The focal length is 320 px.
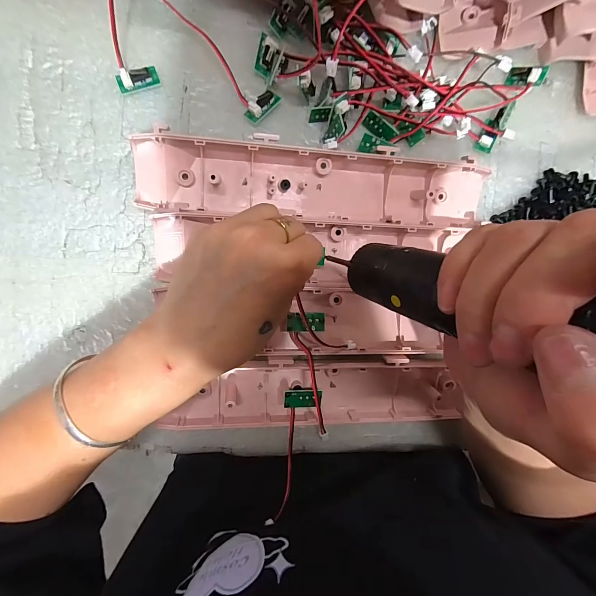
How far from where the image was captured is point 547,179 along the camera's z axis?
295 mm

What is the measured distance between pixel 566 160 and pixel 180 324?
14.29 inches

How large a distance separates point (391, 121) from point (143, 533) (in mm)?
363

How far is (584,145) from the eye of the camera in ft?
1.001

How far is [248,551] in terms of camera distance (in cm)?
16.2

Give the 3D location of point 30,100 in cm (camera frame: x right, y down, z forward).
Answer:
(-19.2, -14.1, 22.2)

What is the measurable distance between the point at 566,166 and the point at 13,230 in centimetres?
46.2

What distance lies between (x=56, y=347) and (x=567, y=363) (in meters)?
0.289

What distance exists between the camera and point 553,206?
287 mm

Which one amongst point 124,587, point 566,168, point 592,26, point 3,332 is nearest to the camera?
point 124,587

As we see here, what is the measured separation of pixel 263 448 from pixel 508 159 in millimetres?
333

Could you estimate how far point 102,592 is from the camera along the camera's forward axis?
0.193 meters

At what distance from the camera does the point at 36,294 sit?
225 mm

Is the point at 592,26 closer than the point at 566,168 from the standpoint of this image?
Yes

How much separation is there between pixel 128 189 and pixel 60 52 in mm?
105

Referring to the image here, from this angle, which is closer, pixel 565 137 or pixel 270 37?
pixel 270 37

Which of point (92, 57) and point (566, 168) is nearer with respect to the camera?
point (92, 57)

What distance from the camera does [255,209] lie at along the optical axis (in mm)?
189

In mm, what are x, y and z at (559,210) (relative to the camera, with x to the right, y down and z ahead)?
(227, -76, 285)

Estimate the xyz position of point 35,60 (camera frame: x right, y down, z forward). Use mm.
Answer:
(-187, -169, 221)

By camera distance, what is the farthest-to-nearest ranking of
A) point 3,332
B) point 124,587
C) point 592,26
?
point 592,26 > point 3,332 > point 124,587

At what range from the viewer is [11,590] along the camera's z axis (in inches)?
6.08

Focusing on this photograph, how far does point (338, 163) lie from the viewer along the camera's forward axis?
0.837 feet
